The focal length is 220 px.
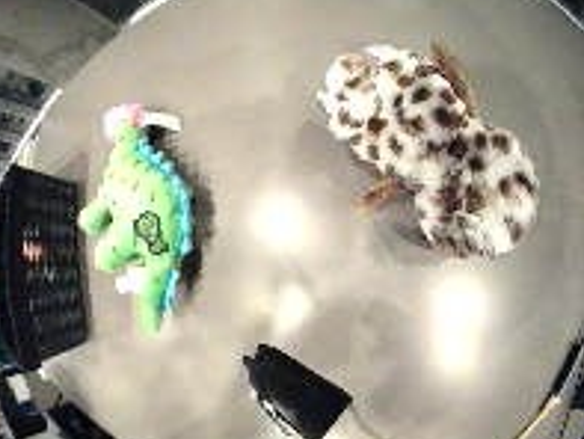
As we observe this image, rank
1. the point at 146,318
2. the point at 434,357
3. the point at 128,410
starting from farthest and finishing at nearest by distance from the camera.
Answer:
the point at 128,410 > the point at 146,318 > the point at 434,357

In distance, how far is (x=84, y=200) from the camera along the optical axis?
0.982 feet

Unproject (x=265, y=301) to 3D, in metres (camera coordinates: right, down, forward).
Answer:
(-0.024, 0.078, 0.203)

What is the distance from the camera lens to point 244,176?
8.82 inches

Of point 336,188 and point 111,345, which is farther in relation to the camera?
point 111,345

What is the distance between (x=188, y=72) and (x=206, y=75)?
0.039 meters

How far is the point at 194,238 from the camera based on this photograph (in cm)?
23.0

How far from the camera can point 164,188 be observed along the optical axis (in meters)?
0.189

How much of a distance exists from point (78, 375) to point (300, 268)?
0.557 m

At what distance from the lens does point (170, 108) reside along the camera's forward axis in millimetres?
265

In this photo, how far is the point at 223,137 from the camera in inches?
9.29

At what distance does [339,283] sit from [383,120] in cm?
13.1

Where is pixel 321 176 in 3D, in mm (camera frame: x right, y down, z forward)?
(28, -39, 206)

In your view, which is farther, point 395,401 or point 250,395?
point 250,395

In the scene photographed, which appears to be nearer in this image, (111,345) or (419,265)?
(419,265)

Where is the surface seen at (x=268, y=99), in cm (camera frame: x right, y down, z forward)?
(-2.2, -13.1, 22.9)

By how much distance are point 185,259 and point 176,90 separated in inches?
9.37

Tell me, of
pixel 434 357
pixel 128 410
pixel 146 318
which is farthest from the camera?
pixel 128 410

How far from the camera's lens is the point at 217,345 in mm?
208

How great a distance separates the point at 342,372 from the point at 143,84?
0.483m

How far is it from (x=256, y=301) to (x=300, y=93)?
0.709ft

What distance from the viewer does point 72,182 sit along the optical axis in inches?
11.88

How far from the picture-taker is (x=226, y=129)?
0.236 meters
